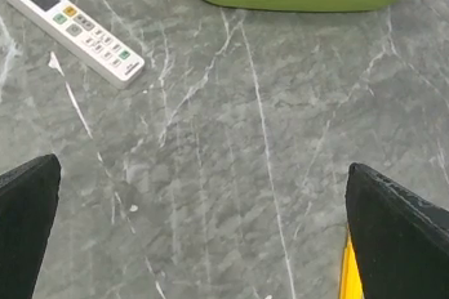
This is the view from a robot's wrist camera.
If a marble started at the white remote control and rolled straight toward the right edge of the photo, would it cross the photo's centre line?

yes

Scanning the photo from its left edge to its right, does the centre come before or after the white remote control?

after

